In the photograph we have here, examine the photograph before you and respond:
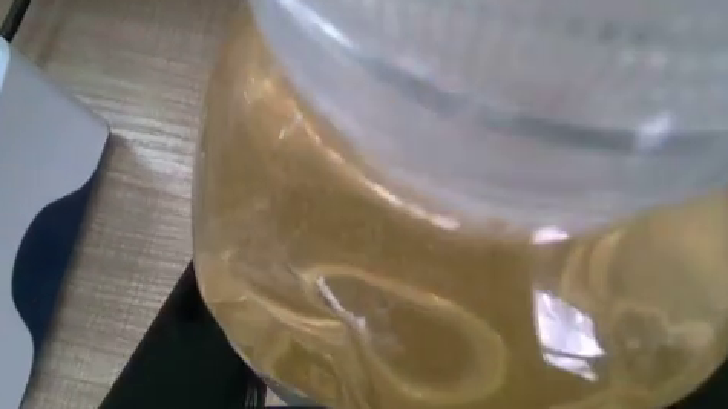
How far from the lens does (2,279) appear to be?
13.8cm

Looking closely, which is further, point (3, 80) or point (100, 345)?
point (100, 345)

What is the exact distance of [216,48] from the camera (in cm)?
20.8

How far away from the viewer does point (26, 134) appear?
0.137m

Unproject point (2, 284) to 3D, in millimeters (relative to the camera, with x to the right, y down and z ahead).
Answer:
(-100, 22, 138)

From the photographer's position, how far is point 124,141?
0.192 meters

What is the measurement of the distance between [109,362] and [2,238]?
0.199ft

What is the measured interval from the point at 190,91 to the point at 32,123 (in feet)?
0.233

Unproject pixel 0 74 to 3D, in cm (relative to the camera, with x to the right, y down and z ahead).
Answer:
(-9.2, -3.3, 12.5)

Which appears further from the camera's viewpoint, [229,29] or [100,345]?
[229,29]

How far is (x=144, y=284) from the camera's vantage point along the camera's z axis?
0.181m

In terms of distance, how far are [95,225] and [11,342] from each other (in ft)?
0.161

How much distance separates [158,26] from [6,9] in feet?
0.206

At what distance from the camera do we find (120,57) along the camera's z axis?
0.666 ft

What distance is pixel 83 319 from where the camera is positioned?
0.575 feet

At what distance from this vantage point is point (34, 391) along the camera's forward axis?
168mm

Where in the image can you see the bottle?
[489,271]

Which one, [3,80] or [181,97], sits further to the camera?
[181,97]
